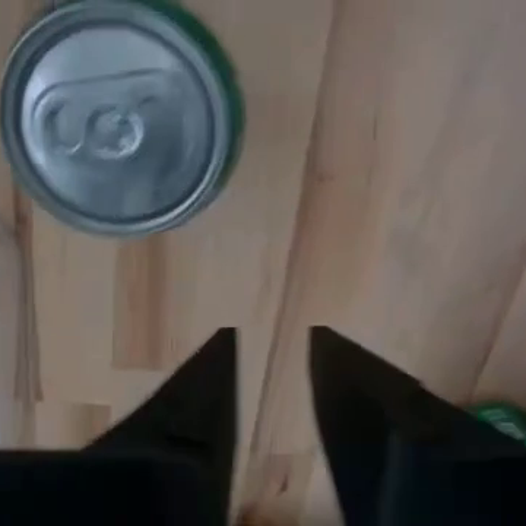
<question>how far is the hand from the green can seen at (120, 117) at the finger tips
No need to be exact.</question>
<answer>around 0.07m</answer>
